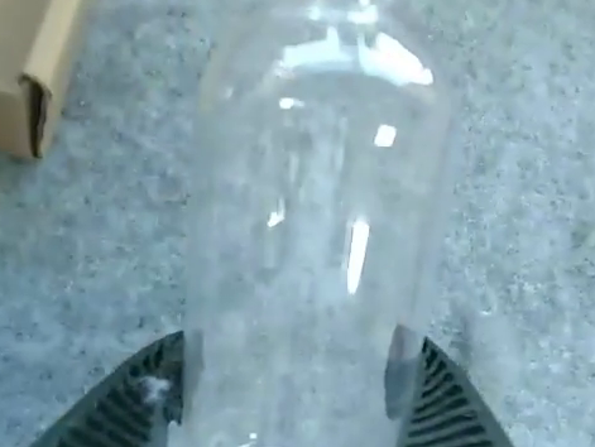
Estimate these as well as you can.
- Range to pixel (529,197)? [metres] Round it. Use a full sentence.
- The distance between the lens and pixel (529,197) is 0.22 metres.
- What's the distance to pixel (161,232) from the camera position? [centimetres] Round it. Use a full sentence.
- Measured from the camera, pixel (161,232) is 16 centimetres away.
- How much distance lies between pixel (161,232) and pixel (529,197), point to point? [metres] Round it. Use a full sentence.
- Going straight from pixel (161,232) to pixel (529,197) covers 0.14 metres.
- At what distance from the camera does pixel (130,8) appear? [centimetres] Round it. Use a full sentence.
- Pixel (130,8) appears at a camera distance of 18 centimetres.
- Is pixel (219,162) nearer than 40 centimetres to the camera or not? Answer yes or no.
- yes
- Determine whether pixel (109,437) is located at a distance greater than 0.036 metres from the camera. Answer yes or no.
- yes
